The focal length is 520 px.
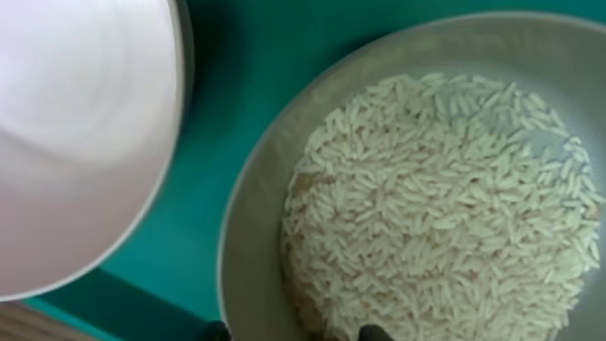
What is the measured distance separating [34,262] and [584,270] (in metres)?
0.151

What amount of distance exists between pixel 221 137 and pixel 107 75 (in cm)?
3.8

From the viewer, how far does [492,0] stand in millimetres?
143

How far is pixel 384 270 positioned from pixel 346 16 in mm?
73

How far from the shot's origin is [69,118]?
0.154 meters

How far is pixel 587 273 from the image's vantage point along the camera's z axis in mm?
150

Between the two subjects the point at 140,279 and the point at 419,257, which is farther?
the point at 140,279

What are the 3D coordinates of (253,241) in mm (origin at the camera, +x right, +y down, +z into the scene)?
(-13, 18, 134)

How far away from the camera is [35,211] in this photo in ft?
0.476

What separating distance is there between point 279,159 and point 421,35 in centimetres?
4.7

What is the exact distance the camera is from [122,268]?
174mm

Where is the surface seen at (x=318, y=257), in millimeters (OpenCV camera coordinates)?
(4, 25, 148)

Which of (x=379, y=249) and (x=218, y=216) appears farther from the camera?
(x=218, y=216)

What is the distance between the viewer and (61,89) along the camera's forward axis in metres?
0.152

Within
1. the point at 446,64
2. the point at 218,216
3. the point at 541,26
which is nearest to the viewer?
the point at 541,26

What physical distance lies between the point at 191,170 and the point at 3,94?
0.061m

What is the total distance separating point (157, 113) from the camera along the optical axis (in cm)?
15.0

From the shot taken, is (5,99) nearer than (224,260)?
No

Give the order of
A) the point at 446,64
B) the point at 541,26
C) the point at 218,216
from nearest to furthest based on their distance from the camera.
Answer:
1. the point at 541,26
2. the point at 446,64
3. the point at 218,216

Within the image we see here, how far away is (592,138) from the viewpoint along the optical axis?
14.1cm

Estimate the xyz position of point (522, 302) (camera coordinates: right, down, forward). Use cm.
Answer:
(6.4, 3.8, 15.1)

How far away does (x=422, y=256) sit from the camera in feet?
0.481

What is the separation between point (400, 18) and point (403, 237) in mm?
62
